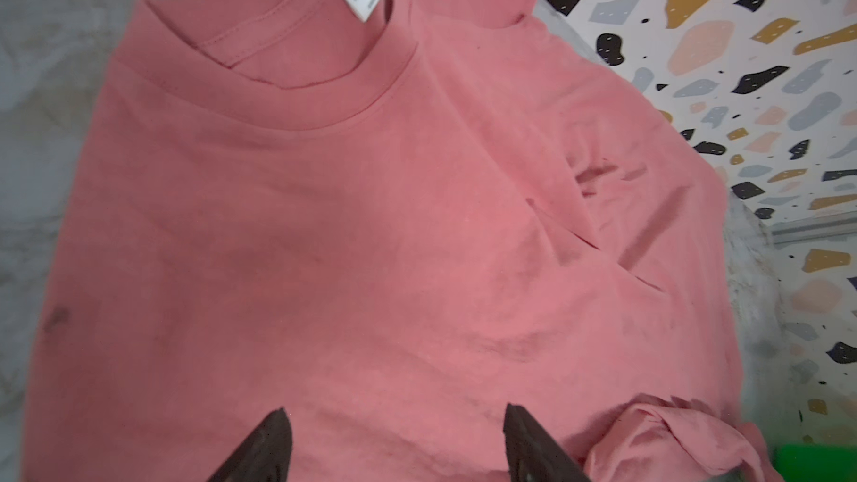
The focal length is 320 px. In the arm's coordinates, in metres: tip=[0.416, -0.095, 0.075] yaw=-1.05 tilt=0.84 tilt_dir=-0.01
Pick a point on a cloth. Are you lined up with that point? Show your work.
Cloth: at (393, 226)
Spot straight below the gripper: (326, 393)
Offset right in the picture ≈ 0.035 m
Offset up in the picture ≈ 0.081 m
Picture right, in the arm's axes = (cos(yaw), sin(yaw)) = (cos(-1.05), sin(-1.05)) = (0.498, -0.867)
Picture up, in the arm's axes = (-sin(yaw), cos(yaw)) = (0.867, 0.498)
Move = offset right × picture right + offset up × picture up = 0.035 × (0.498, -0.867) + 0.081 × (0.867, 0.498) = (0.088, 0.010) m
New position = tip + move = (0.416, -0.095) + (0.088, 0.010) = (0.504, -0.085) m
Distance to move = √(0.088² + 0.010²) = 0.089 m
Lined up (within 0.02 m)? 0.089 ≥ 0.02, so no
